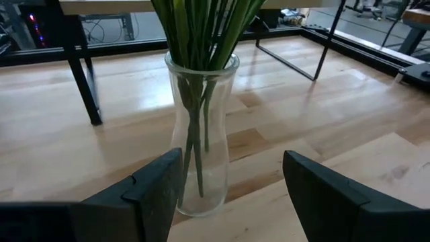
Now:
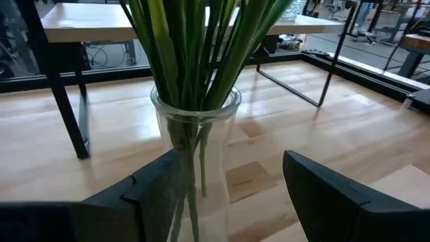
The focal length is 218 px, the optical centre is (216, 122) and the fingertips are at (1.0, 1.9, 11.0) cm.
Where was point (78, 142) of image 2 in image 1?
[92, 110]
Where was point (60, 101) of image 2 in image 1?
[76, 72]
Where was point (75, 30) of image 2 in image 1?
[86, 3]
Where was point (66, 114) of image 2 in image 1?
[82, 84]
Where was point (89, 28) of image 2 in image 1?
[98, 1]
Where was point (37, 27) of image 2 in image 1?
[53, 1]
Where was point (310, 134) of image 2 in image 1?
[303, 105]
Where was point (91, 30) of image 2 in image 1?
[101, 3]
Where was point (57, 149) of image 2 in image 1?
[72, 116]
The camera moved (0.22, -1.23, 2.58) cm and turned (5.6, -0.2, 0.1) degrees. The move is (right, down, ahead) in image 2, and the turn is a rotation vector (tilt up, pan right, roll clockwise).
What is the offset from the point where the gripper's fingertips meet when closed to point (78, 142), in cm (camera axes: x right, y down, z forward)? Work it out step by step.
Same point in image 1: (92, 110)
Lens distortion: small
Corrected for the turn = (92, 110) rotated by (-5.6, 0.2, -0.1) degrees = (93, 132)
Disparity in x = 93 - 78 = 15 px
Pixels from centre = 93 - 216 = -123 px
Depth = (focal length × move right - pixels from centre × move ahead) / disparity = (218 × 0.22 - (-123) × 2.58) / 15 = (47.96 - (-317.34)) / 15 = 365.3 / 15 = 24.4 cm
Right of the camera = (x - centre x) × depth / focal length = (78 - 216) × 24.4 / 218 = -15.4 cm
Down from the camera = (y - centre y) × depth / focal length = (142 - 122) × 24.4 / 218 = 2.2 cm
From the fingertips = (right, down, depth) - fingertips = (-15.4, 2.2, 24.4) - (1.0, 1.9, 11.0) = (-16.4, 0.3, 13.4) cm
Is that point where the fingertips would close? no
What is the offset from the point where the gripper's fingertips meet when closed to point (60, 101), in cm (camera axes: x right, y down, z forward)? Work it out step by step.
Same point in image 1: (76, 72)
Lens distortion: small
Corrected for the turn = (76, 72) rotated by (-5.6, 0.2, -0.1) degrees = (79, 94)
Disparity in x = 79 - 60 = 19 px
Pixels from centre = 79 - 216 = -137 px
Depth = (focal length × move right - pixels from centre × move ahead) / disparity = (218 × 0.22 - (-137) × 2.58) / 19 = (47.96 - (-353.46)) / 19 = 401.42 / 19 = 21.1 cm
Right of the camera = (x - centre x) × depth / focal length = (60 - 216) × 21.1 / 218 = -15.1 cm
Down from the camera = (y - centre y) × depth / focal length = (101 - 122) × 21.1 / 218 = -2.0 cm
From the fingertips = (right, down, depth) - fingertips = (-15.1, -2.0, 21.1) - (1.0, 1.9, 11.0) = (-16.1, -3.9, 10.1) cm
Is that point where the fingertips would close? no
